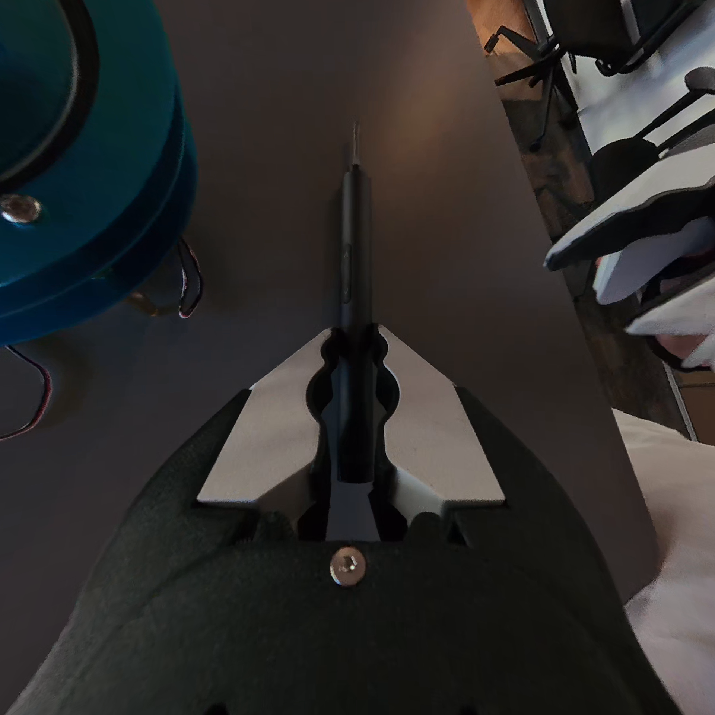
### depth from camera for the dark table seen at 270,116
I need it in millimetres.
160

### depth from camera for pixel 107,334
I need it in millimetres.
125

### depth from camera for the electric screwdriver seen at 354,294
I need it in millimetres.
144

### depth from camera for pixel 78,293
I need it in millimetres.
80

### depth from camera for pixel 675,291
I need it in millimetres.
80

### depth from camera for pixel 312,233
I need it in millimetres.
158

